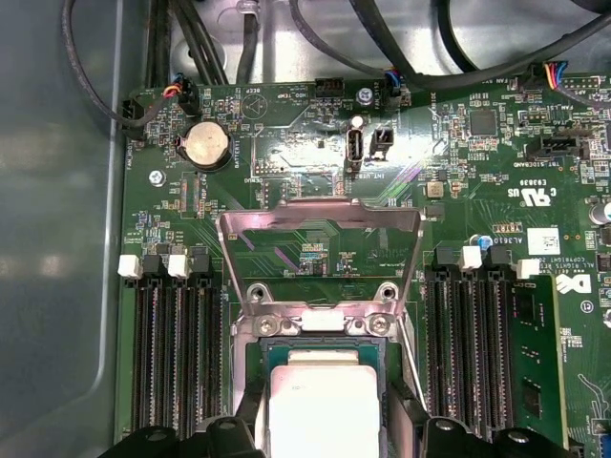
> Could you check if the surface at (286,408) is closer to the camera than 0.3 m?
yes
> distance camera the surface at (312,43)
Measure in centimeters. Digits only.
19.0
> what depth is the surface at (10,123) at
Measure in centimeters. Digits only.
11.2
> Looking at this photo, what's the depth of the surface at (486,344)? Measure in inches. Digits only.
6.0
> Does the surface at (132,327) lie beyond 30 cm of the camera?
no
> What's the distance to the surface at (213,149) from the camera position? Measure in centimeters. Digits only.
16.6
